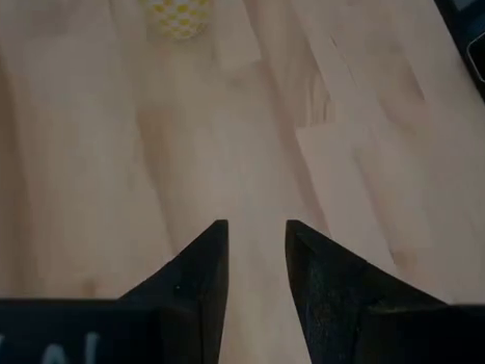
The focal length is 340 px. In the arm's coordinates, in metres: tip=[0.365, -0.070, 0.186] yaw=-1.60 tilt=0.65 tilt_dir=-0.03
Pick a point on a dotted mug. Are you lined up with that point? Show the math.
Dotted mug: at (174, 11)
Going straight down, the gripper lands at: (245, 268)
Gap right in the picture ≈ -0.057 m
Gap up in the picture ≈ 0.199 m
Picture right, in the arm's axes = (cos(yaw), sin(yaw)) = (cos(-1.60), sin(-1.60)) = (-0.029, -1.000)
Picture up, in the arm's axes = (-sin(yaw), cos(yaw)) = (1.000, -0.029)
Move = gap right × picture right + gap up × picture up = -0.057 × (-0.029, -1.000) + 0.199 × (1.000, -0.029) = (0.201, 0.051) m
Target = tip + move = (0.365, -0.070) + (0.201, 0.051) = (0.566, -0.019) m
Distance to move = √(0.201² + 0.051²) = 0.207 m
Lined up (within 0.02 m)? 0.207 ≥ 0.02, so no
